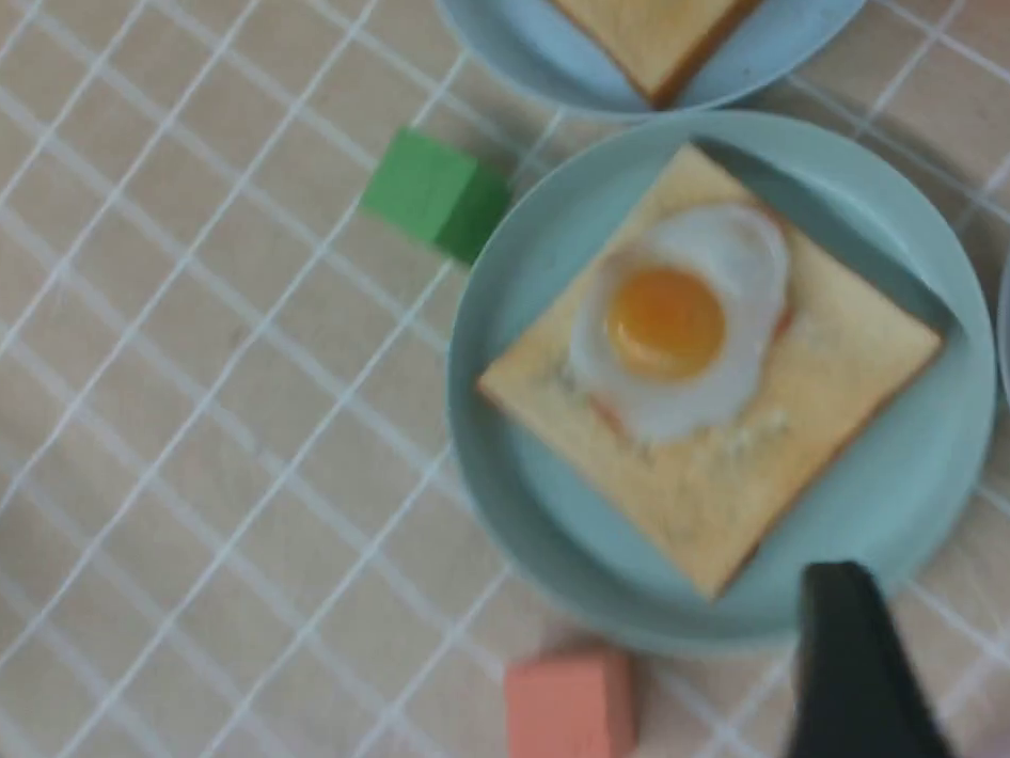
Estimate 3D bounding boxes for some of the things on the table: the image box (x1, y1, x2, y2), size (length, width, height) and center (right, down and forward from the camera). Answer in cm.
light green plate: [447, 112, 996, 652]; [18.3, 17.8, 1.8]; [6.8, -0.1, 33.0] cm
green block: [361, 128, 511, 264]; [3.9, 3.4, 3.4]; [-2.2, -6.5, 36.6] cm

